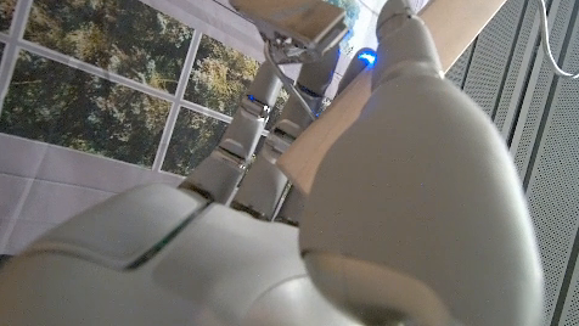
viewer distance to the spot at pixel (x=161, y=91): 48.0 centimeters.
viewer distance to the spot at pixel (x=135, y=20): 44.9 centimeters.
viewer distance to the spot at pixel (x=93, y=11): 43.1 centimeters.
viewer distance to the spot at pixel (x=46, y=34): 41.8 centimeters.
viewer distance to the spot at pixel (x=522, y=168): 103.6 centimeters.
